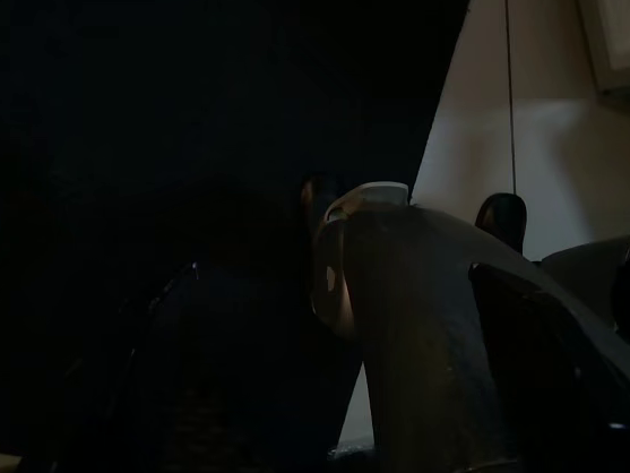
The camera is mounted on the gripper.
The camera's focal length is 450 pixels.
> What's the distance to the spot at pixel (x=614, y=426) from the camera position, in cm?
Close to 6.2 cm.
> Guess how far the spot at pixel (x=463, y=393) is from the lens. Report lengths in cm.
Looks like 10.2 cm.
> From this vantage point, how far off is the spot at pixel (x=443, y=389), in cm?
10.6 cm, roughly.
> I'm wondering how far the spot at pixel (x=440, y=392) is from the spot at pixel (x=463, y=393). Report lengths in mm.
Estimated: 6 mm.
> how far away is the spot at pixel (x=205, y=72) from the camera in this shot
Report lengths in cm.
Looks like 56.5 cm.
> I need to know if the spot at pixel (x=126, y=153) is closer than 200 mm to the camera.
No.
